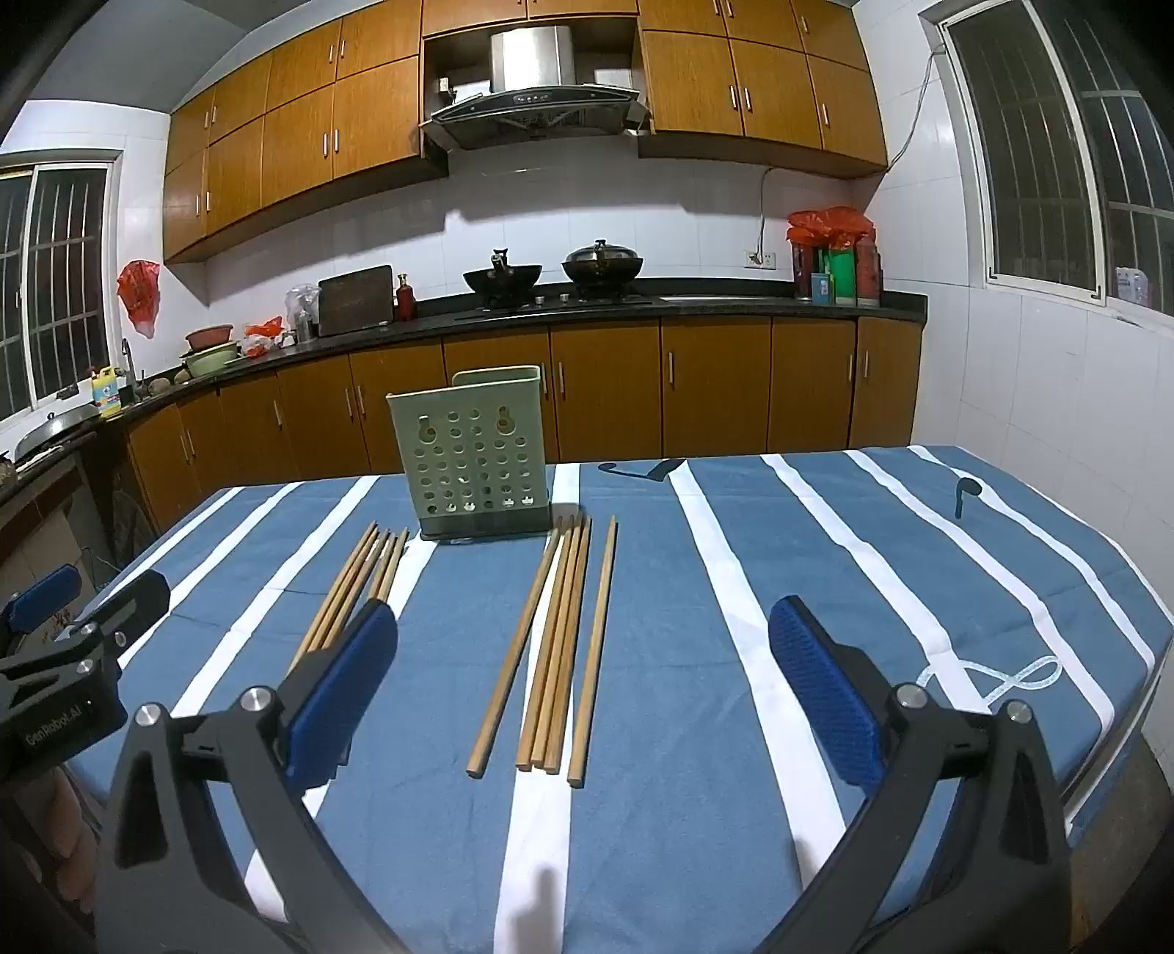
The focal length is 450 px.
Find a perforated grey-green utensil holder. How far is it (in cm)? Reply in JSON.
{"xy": [470, 439], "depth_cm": 38.3}
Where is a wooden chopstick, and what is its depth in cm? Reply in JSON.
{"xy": [580, 743], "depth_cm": 21.1}
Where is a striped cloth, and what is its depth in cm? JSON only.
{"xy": [711, 806], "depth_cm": 16.8}
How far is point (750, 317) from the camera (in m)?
1.476
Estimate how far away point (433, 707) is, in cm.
23.6
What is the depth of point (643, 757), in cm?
20.1
